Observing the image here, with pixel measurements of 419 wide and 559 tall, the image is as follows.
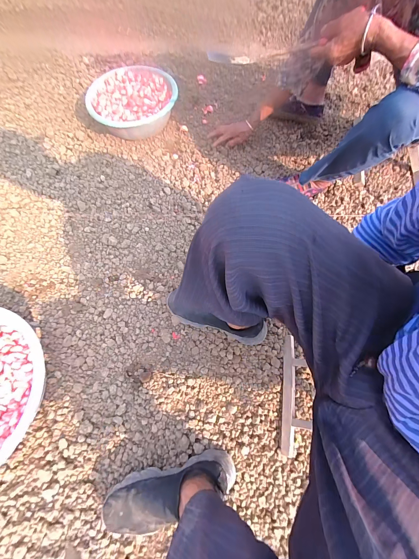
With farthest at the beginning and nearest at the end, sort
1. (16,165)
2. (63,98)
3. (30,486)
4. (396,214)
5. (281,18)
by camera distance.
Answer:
(281,18) → (63,98) → (16,165) → (30,486) → (396,214)

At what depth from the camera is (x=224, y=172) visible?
928 mm

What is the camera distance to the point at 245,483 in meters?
0.586

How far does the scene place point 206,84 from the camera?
1110 mm

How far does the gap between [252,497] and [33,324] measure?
0.699 metres

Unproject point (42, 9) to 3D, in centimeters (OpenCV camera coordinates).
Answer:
(-84.9, -137.3, 126.8)

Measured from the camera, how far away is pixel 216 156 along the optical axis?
3.130 feet

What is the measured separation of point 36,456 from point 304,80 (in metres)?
1.281

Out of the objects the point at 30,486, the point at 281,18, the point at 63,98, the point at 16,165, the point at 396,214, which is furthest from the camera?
the point at 281,18

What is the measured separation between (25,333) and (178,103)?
1010 millimetres

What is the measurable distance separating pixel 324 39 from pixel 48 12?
60.93 inches

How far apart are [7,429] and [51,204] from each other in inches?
25.61

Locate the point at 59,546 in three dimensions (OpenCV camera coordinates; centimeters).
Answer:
(-31.5, 56.2, 52.3)

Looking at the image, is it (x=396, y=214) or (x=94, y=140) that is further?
(x=94, y=140)

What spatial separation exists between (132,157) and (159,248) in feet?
1.365

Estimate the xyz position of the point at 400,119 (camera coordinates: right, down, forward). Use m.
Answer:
(0.372, -0.311, 0.485)

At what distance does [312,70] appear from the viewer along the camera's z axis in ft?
2.503

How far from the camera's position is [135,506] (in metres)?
0.503

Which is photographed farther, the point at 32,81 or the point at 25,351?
the point at 32,81

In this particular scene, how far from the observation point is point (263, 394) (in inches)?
25.57

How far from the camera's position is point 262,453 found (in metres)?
0.609

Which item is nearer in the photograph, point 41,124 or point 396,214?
point 396,214

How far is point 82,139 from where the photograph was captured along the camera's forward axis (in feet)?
3.115
